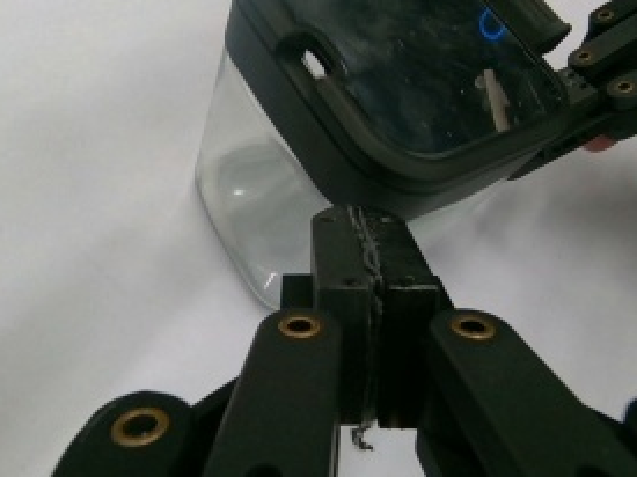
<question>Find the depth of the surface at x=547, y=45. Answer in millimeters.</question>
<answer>148 mm</answer>
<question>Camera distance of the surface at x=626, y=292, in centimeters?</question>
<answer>23.4 cm</answer>
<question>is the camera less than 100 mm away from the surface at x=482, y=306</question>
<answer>nope</answer>
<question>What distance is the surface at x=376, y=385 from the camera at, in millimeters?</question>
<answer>83 mm</answer>
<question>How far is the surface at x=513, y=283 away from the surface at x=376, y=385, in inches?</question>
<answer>5.8 in</answer>
